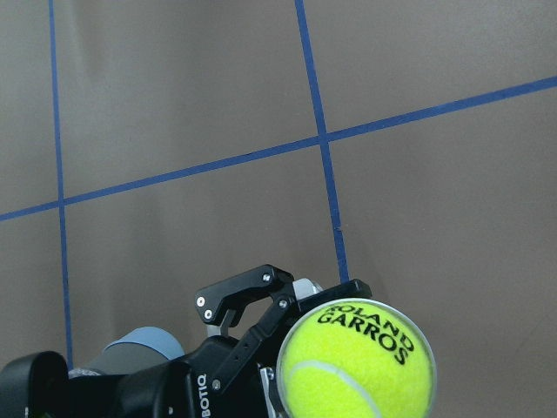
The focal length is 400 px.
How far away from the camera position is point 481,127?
0.40 meters

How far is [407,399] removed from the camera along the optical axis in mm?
161

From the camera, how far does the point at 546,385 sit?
0.36 metres

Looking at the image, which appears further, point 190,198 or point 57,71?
point 57,71

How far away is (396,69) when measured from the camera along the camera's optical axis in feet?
1.42

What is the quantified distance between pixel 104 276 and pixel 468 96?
1.643 feet

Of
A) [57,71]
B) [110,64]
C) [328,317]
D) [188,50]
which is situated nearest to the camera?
[328,317]

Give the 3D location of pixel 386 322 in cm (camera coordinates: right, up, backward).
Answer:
(4.6, -4.9, -17.2)

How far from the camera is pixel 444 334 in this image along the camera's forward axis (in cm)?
39.3

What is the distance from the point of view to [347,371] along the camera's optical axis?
163 mm

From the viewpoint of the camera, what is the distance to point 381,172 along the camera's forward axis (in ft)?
1.41

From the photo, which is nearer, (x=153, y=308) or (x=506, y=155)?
(x=506, y=155)

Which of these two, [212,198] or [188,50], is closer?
[212,198]

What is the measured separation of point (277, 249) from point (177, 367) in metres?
0.24

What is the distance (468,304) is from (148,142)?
0.43 m

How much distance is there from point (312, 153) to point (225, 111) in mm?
130

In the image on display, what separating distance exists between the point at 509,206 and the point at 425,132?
0.356 ft

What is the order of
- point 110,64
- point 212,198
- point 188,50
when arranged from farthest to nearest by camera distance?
point 110,64
point 188,50
point 212,198

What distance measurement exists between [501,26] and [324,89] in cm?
18.7

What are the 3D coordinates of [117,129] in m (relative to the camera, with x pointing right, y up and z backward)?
(-0.228, 0.110, -0.566)

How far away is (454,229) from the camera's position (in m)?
0.40

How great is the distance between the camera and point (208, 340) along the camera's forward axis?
0.25 metres

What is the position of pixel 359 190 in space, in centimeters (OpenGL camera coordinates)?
(8.7, 1.9, -43.6)
